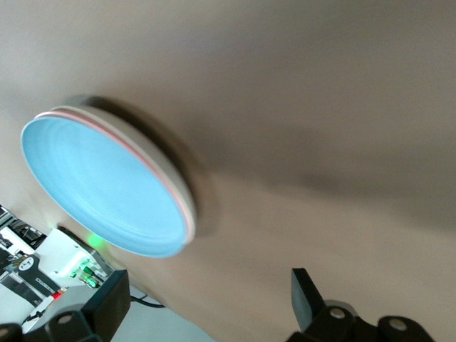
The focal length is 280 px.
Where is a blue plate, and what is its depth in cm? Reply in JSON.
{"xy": [94, 178], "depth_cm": 35.9}
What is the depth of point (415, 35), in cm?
11.4
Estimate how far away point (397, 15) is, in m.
0.113
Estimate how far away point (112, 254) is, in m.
0.714
